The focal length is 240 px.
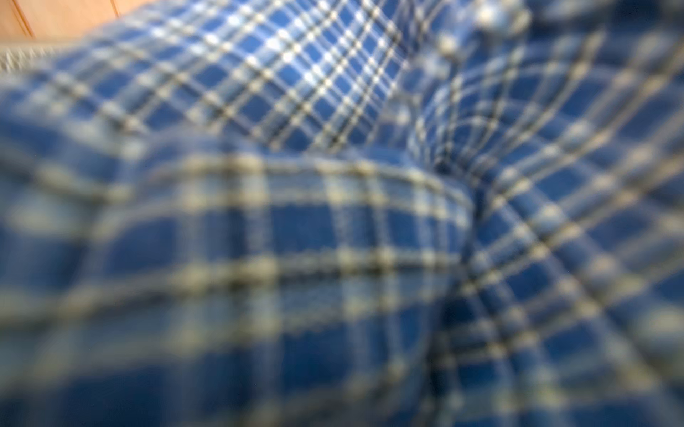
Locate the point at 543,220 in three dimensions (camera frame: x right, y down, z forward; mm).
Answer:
(45, 0, 52)

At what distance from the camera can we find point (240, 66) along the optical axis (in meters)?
0.060

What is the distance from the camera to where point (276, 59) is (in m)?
0.063

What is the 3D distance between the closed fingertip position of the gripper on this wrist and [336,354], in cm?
4.8

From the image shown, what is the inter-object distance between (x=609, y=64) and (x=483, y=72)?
23mm

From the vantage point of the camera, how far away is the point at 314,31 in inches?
2.78

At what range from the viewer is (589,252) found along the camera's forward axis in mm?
48

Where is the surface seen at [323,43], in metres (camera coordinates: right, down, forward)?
(-0.004, -0.048, 0.070)

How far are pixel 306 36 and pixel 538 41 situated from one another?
0.191ft

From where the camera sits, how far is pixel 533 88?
0.183 feet

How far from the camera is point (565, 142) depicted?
0.052 m

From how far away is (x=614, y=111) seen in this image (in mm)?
50

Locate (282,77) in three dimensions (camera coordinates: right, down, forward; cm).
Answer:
(-1.4, -3.5, 6.3)

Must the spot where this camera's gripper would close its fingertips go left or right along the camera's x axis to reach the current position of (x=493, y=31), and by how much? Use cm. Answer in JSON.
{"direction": "right", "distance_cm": 3.8}

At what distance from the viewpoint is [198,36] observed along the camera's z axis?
2.16 inches

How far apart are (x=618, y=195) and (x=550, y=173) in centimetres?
1.1

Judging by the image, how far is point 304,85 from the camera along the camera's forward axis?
0.214ft

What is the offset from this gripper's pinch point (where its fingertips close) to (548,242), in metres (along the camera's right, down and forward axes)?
(0.047, -0.046, -0.042)

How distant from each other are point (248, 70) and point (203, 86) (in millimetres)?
11

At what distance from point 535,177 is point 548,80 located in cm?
2.1
